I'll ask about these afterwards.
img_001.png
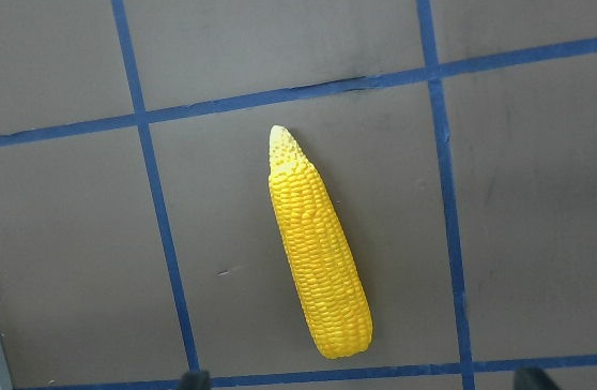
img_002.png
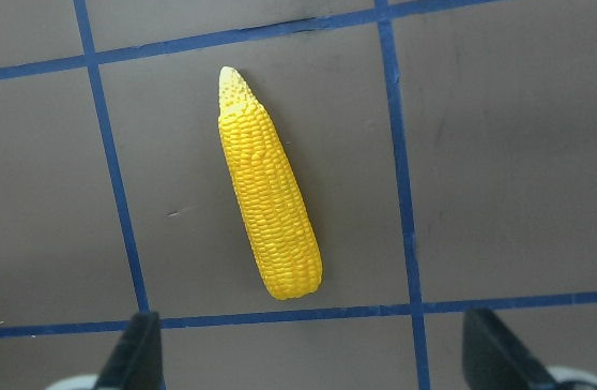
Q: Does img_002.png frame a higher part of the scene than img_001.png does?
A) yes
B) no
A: B
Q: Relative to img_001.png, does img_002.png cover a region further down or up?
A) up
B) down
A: B
